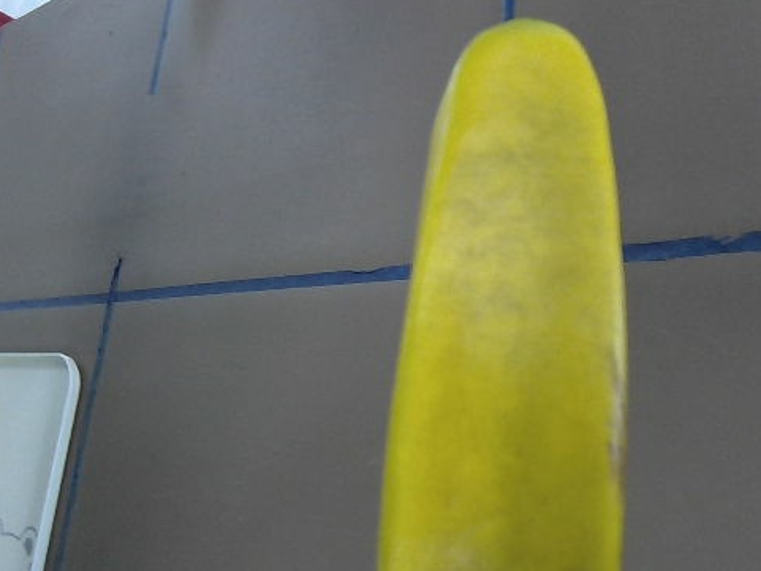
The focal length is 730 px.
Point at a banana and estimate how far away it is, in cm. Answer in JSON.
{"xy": [500, 530], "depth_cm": 10.3}
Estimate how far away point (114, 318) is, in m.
0.660
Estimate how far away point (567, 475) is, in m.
0.107
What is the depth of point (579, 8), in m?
0.444
